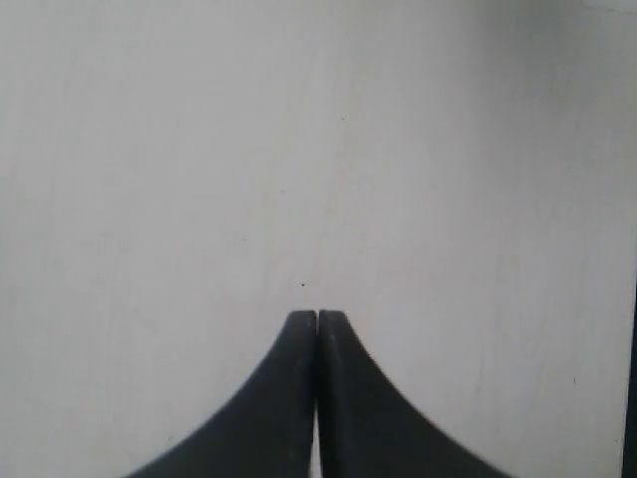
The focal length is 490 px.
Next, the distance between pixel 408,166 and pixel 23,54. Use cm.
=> 20.5
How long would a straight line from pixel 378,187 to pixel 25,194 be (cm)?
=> 17.9
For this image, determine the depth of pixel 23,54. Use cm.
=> 25.0
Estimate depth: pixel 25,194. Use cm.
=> 24.7
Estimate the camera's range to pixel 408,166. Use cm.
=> 26.3
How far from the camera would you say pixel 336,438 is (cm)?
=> 7.1
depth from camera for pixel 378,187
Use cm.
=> 26.1
